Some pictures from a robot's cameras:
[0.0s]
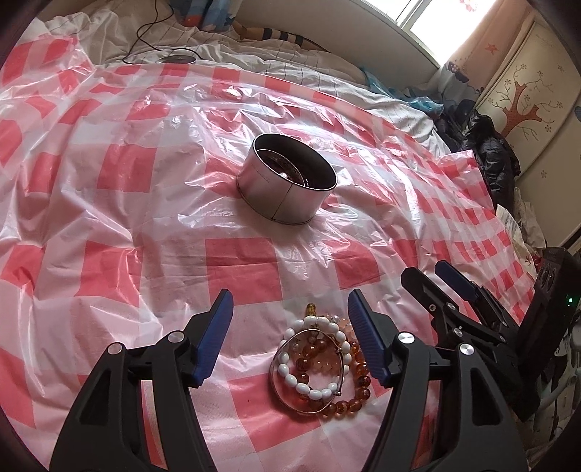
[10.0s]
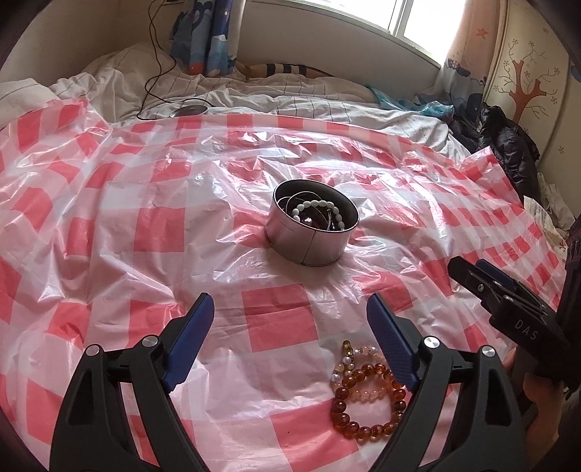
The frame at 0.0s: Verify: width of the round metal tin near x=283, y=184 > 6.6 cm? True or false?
true
